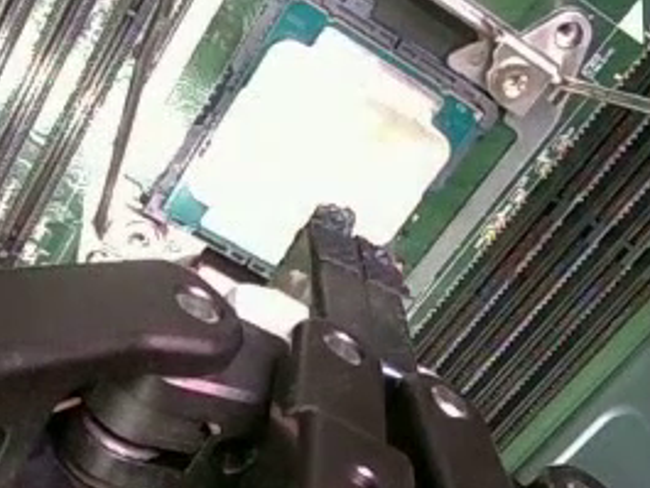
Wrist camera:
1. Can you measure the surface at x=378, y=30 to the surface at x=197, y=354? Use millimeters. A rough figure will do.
106 mm
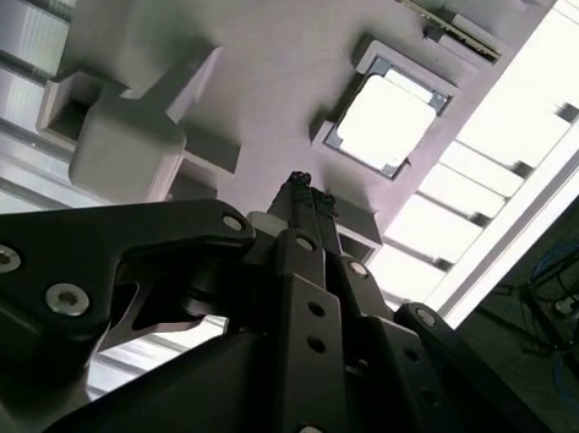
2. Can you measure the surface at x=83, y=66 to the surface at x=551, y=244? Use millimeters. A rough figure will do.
1290 mm
